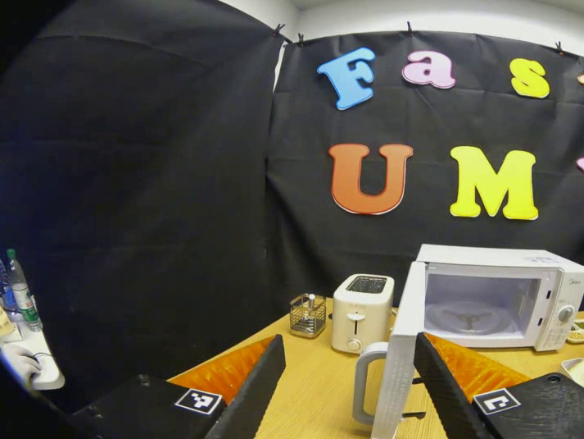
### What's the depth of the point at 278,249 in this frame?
Approx. 41.7 inches.

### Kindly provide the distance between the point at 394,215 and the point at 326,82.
Approx. 29.1 inches.

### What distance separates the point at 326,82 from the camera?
Approx. 40.5 inches.

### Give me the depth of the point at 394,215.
Approx. 35.2 inches.

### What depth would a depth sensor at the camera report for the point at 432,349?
Approx. 4.2 inches.

